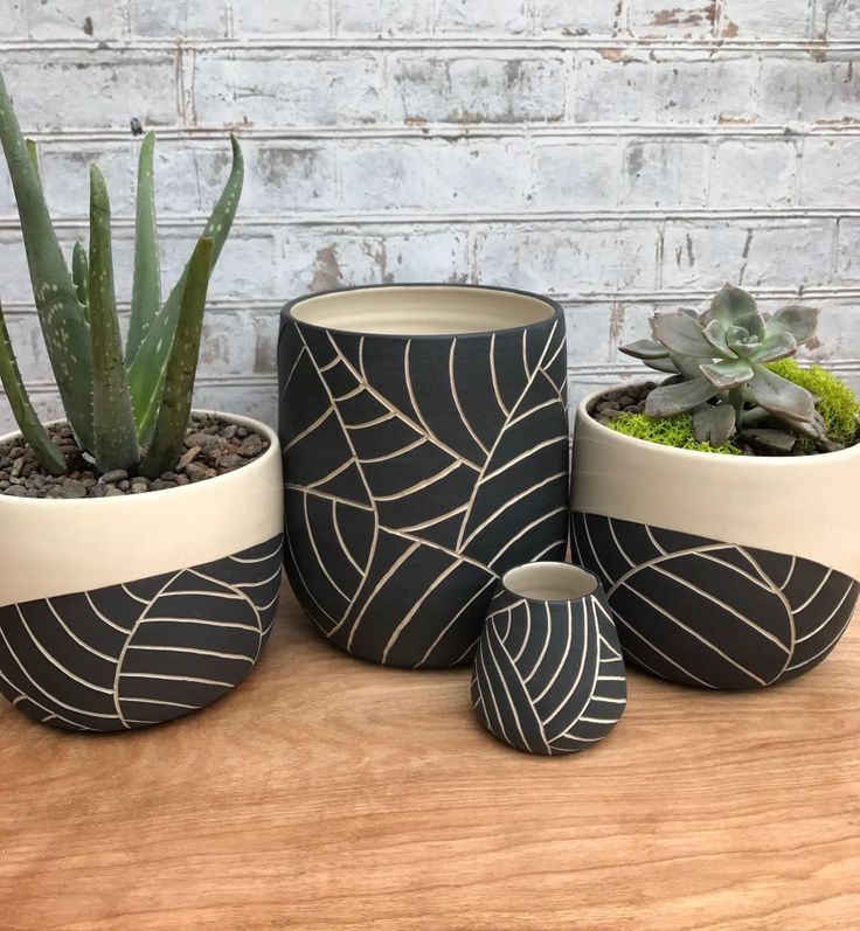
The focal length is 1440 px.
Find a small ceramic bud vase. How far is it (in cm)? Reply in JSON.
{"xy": [549, 660], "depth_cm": 82.9}
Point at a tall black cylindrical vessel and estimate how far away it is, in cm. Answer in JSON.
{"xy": [418, 460], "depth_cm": 87.0}
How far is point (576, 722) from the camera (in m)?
0.835
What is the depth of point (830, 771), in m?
0.838
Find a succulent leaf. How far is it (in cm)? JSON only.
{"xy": [106, 345], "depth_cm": 80.0}
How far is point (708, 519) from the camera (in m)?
0.855
